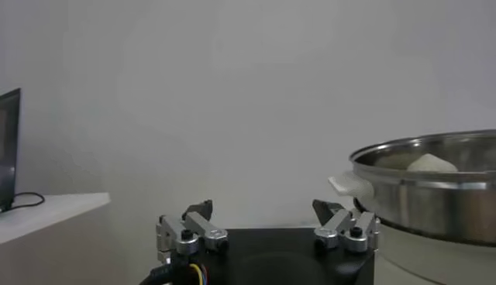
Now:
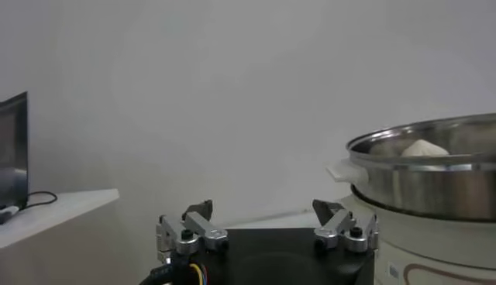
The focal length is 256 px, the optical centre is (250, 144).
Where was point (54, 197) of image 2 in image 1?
[41, 199]
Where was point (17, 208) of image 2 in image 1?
[0, 209]
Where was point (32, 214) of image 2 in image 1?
[18, 215]
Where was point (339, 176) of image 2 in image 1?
[341, 190]
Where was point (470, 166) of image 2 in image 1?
[484, 184]
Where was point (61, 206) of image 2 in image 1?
[49, 208]
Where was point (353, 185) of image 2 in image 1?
[356, 199]
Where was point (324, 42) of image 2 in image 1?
[328, 50]
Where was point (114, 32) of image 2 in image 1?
[115, 31]
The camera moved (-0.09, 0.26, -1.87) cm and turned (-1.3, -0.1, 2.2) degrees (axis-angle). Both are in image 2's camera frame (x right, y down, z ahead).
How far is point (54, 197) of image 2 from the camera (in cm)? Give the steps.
Same point in image 1: (41, 199)
Lens distortion: small
With the camera's turn undone = (41, 199) rotated by (1.3, 0.1, -2.2) degrees = (45, 201)
Shift in x = 45 - 54 = -9 px, too small to triangulate
Depth by eye: about 54.1 cm
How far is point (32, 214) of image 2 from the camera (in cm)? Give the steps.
Same point in image 1: (18, 215)
Lens distortion: small
With the camera's turn undone = (18, 215) rotated by (1.3, 0.1, -2.2) degrees = (23, 217)
Shift in x = 23 - 32 = -9 px, too small to triangulate
Depth by eye: about 44.3 cm
